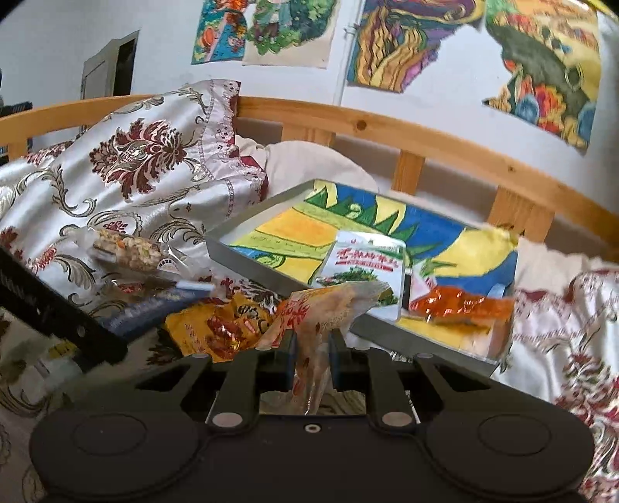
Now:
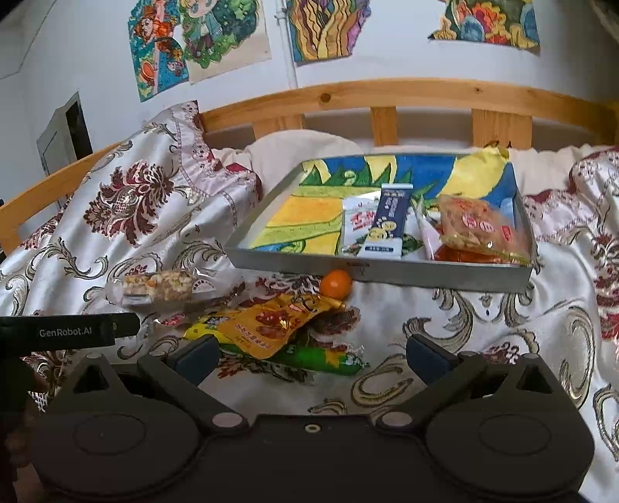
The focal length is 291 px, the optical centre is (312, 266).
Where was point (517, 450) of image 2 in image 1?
on the gripper
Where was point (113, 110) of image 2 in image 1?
[163, 61]
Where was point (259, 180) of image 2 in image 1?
[267, 182]
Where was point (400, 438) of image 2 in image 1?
on the gripper
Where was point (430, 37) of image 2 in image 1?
[485, 102]
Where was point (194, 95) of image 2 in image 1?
[240, 76]
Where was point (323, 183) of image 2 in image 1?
[327, 207]
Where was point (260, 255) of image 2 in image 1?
[236, 256]
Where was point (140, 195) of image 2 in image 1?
[150, 154]
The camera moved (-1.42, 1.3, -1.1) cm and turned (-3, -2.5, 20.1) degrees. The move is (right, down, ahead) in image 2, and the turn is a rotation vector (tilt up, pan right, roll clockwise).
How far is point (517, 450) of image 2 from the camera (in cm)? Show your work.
In image 1: it moves with the camera, so can't triangulate
Estimated depth ~ 3.7 cm
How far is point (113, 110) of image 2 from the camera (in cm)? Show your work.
In image 1: (163, 61)
Lens distortion: too large to triangulate
Estimated depth ~ 76.9 cm
